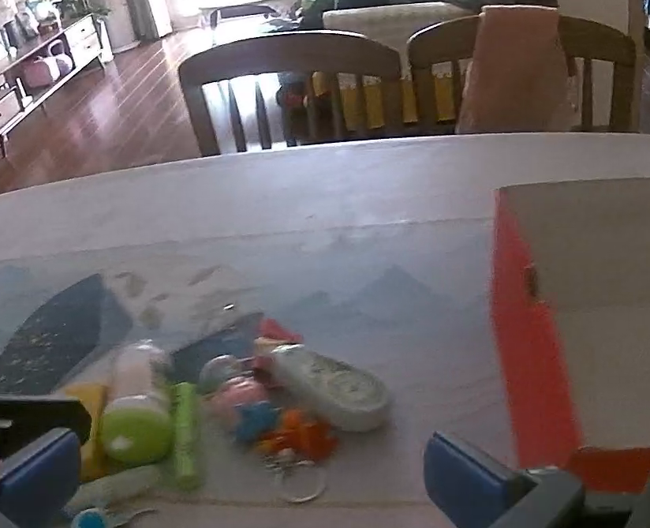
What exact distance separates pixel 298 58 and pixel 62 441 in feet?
3.397

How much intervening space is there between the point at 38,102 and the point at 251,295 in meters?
3.410

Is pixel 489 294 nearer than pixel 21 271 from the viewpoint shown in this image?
Yes

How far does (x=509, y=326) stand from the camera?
1.174 feet

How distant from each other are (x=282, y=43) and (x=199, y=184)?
1.664 ft

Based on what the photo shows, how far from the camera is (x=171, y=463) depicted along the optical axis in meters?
0.351

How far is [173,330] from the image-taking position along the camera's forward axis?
1.517ft

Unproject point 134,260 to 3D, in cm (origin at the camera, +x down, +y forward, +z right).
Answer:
(-0.4, 55.3, -18.4)

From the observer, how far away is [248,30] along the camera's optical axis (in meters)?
3.127

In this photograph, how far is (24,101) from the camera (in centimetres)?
314.4

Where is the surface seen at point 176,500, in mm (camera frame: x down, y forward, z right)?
(144, 331, -89)

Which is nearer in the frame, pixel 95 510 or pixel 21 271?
pixel 95 510

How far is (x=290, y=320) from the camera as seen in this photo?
454 millimetres

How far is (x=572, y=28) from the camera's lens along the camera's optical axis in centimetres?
96.3

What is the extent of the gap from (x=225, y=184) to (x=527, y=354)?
433 mm

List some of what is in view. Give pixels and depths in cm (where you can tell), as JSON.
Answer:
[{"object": "box", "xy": [528, 362], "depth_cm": 30.3}, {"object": "keyring", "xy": [304, 484]}]

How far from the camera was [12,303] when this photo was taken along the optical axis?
528 mm

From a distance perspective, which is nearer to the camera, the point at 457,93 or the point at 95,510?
the point at 95,510
